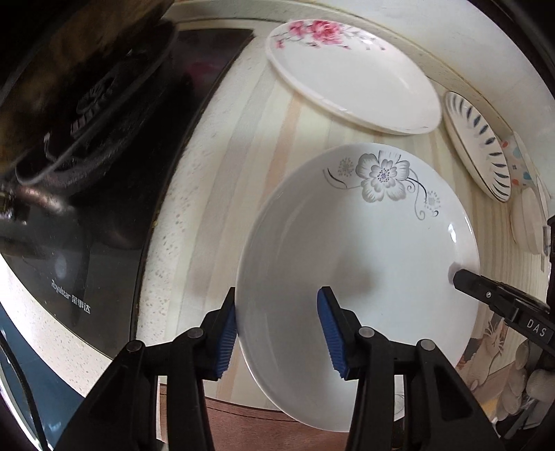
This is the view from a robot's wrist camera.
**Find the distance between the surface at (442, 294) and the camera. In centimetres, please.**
approximately 13.6cm

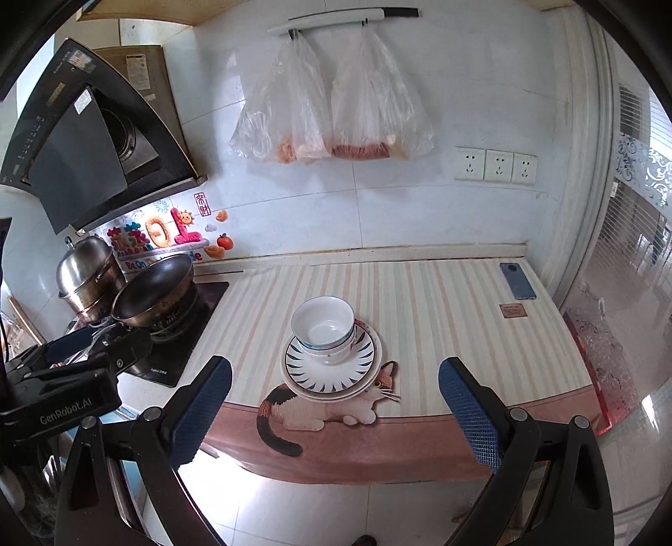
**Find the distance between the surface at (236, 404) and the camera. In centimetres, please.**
approximately 46.6cm

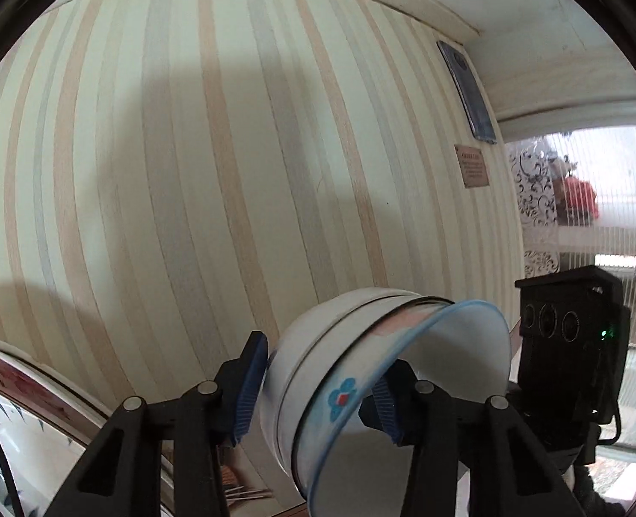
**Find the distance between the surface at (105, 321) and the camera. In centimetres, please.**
approximately 9.5cm

